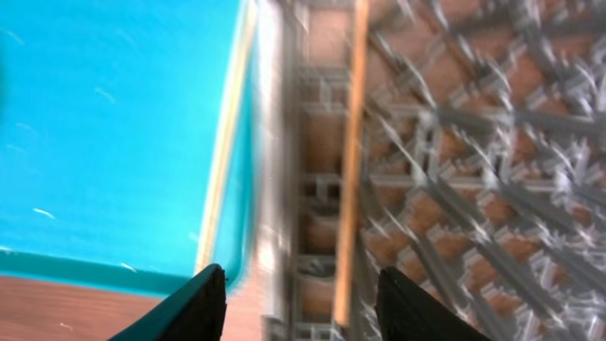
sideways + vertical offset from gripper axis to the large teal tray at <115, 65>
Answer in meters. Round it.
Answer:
0.14 left, then 0.05 up
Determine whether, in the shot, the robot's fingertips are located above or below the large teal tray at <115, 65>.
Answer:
below
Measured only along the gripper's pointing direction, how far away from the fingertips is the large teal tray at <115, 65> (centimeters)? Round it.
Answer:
17
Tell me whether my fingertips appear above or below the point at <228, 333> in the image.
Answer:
above
